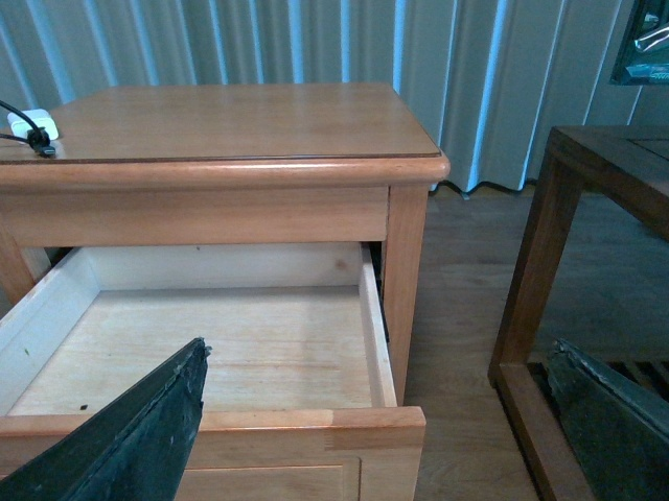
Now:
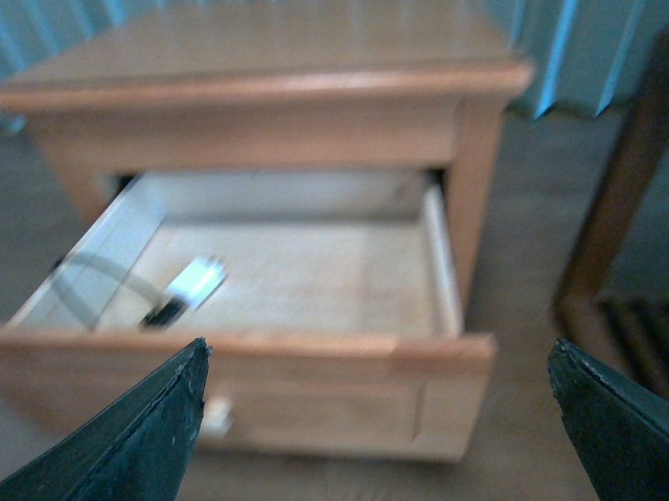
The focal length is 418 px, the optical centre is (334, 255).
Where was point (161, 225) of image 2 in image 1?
[96, 300]
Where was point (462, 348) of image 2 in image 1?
[397, 417]
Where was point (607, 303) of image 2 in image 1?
[537, 366]
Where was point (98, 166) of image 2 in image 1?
[33, 239]
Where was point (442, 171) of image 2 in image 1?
[379, 245]
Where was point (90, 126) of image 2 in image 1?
[28, 200]
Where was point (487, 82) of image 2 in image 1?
[412, 171]
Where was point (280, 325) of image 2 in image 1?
[220, 401]
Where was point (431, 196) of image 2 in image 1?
[367, 271]
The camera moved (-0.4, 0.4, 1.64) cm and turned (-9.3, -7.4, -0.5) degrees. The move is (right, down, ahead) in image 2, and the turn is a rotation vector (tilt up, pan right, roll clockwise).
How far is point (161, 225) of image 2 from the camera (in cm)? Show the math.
Same point in image 1: (96, 300)
Lens distortion: small
Corrected for the turn = (96, 300) rotated by (9.3, 7.4, 0.5) degrees = (164, 229)
Disparity in y = 229 - 225 = 4 px, too small to triangulate
Depth ≈ 52.7 cm
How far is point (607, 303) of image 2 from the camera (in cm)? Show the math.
Same point in image 1: (537, 366)
Lens distortion: small
Corrected for the turn = (537, 366) rotated by (9.3, 7.4, 0.5) degrees = (600, 303)
Disparity in x = 600 - 607 = -7 px, too small to triangulate
Depth ≈ 72.5 cm
